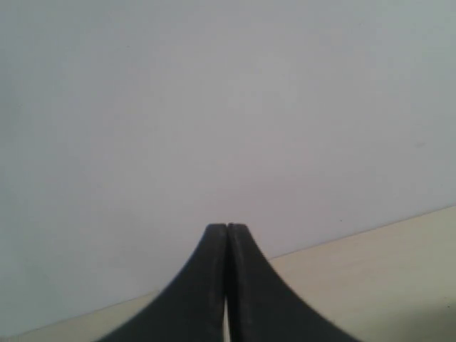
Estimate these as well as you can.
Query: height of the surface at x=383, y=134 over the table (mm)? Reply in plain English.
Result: Its height is 171 millimeters.
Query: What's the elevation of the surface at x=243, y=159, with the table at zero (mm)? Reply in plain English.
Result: It's 218 millimeters up.
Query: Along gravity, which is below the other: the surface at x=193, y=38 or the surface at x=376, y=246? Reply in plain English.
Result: It's the surface at x=376, y=246.
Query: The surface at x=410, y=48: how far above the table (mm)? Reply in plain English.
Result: Its height is 289 millimeters.
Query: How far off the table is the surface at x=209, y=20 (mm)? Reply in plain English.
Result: It's 462 millimeters up.
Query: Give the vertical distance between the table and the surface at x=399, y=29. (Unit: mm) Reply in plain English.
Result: It's 323 millimeters up.
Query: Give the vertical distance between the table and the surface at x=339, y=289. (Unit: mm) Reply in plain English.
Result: It's 0 millimeters up.
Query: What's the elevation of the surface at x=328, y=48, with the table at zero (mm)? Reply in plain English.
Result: Its height is 340 millimeters.
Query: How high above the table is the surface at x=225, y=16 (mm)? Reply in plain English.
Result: Its height is 456 millimeters.
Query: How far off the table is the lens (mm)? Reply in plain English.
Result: The camera is at 327 millimeters.
